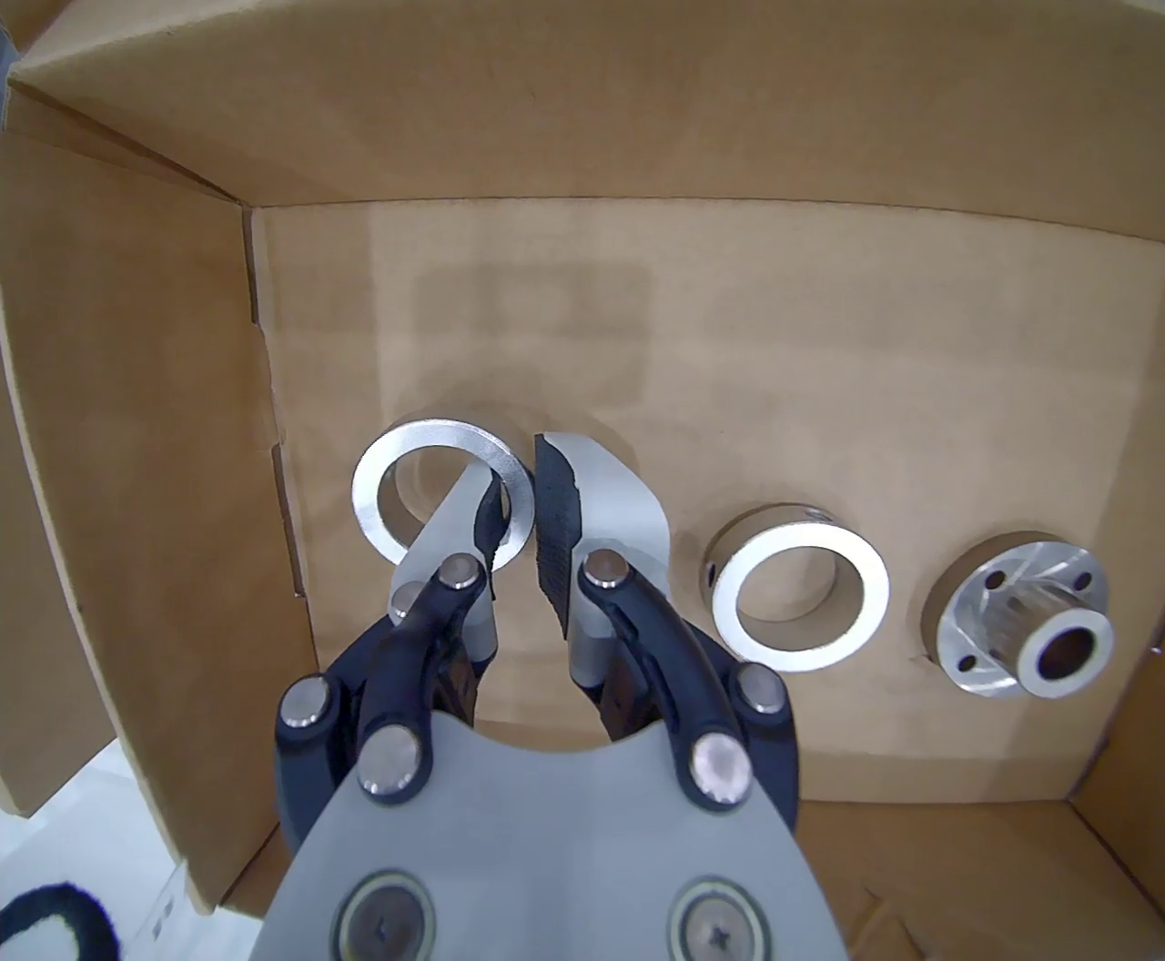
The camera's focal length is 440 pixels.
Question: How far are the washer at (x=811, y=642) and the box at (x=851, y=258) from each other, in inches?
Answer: 4.4 inches

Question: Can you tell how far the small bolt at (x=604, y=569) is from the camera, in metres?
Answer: 0.085 metres

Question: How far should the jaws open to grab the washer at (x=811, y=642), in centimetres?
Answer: 5.0 centimetres

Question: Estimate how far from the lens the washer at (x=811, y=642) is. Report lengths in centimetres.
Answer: 12.9 centimetres

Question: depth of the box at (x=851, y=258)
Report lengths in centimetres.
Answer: 11.2 centimetres

